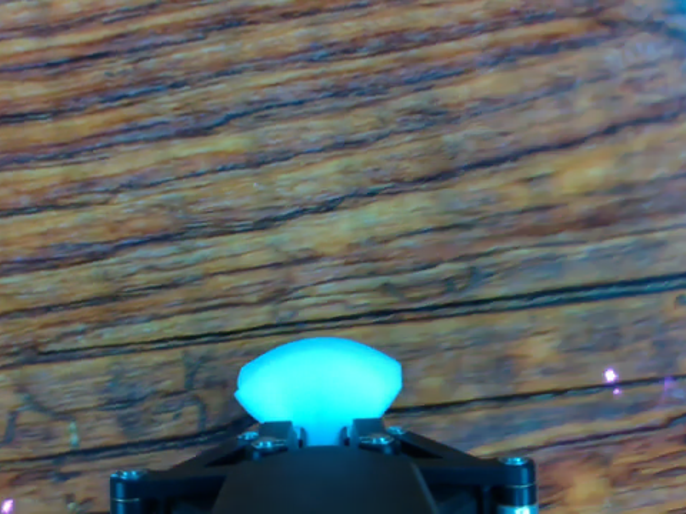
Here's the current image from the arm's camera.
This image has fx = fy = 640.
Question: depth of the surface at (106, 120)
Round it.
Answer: It's about 11 inches away.

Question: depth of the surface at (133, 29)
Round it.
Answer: It's about 11 inches away.

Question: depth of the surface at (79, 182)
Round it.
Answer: It's about 11 inches away.

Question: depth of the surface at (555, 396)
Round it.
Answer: It's about 11 inches away.

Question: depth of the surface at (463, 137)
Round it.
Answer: It's about 11 inches away.

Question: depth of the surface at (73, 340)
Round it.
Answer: It's about 11 inches away.

